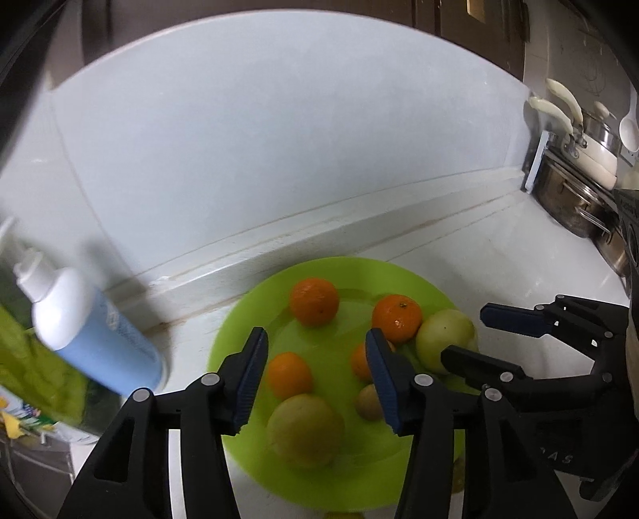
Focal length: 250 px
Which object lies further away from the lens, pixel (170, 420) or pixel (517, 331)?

pixel (517, 331)

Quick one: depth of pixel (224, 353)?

181 mm

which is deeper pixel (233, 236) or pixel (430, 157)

pixel (430, 157)

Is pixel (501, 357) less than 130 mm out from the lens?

no

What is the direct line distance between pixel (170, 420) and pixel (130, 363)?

111 mm

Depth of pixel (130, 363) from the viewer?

133 mm

